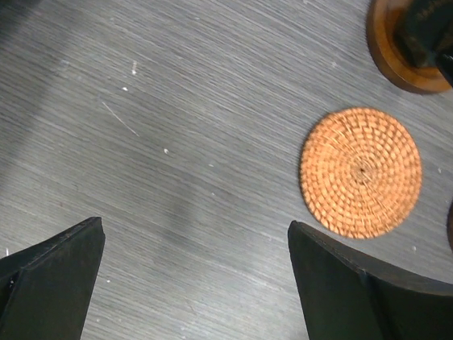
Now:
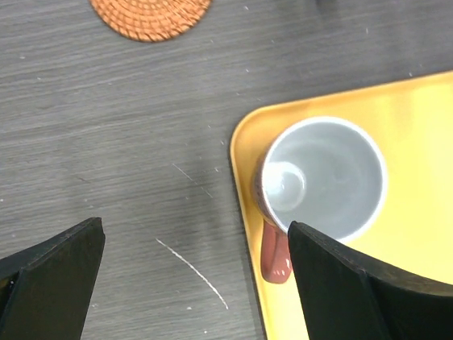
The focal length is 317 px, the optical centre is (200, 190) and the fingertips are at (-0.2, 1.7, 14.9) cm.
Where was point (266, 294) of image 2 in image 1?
out of view
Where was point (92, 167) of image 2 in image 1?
[207, 302]
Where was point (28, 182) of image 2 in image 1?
[143, 280]
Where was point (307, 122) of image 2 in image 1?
out of view
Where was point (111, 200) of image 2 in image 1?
out of view
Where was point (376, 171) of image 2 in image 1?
out of view
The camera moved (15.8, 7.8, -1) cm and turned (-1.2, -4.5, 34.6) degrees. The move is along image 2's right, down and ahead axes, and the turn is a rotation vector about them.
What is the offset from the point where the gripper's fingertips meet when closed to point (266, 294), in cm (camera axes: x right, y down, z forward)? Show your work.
Same point in image 1: out of view, so can't triangulate
Estimated depth ≈ 25.3 cm
Right of the camera = (x − centre x) × depth ÷ focal length = (266 − 200) × 25.3 ÷ 317 = 5.3 cm
Down from the camera = (y − centre y) × depth ÷ focal length = (294 − 190) × 25.3 ÷ 317 = 8.3 cm
Offset = (right, down, depth) − fingertips = (5.3, 8.3, 25.3) − (-0.2, 1.7, 14.9) = (5.5, 6.6, 10.4) cm
Between the fingers? no
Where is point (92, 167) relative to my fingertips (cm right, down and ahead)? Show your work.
Same point in image 1: (207, 302)
Lens distortion: small
Without the rotation = (207, 302) rotated by (1.2, 4.5, -34.6) degrees = (291, 265)
Disparity in x = 291 − 92 = 199 px
Pixels from centre = 291 − 200 = 91 px
Depth = (focal length × move right − pixels from centre × move ahead) ÷ disparity = (317 × 15.8 − 91 × (-1)) ÷ 199 = (5008.6 − (-91)) ÷ 199 = 5099.6 ÷ 199 = 25.6 cm
Right of the camera = (x − centre x) × depth ÷ focal length = (92 − 200) × 25.6 ÷ 317 = -8.7 cm
Down from the camera = (y − centre y) × depth ÷ focal length = (167 − 190) × 25.6 ÷ 317 = -1.9 cm
Offset = (right, down, depth) − fingertips = (-8.7, -1.9, 25.6) − (-0.2, 1.7, 14.9) = (-8.5, -3.6, 10.7) cm
Between the fingers? no
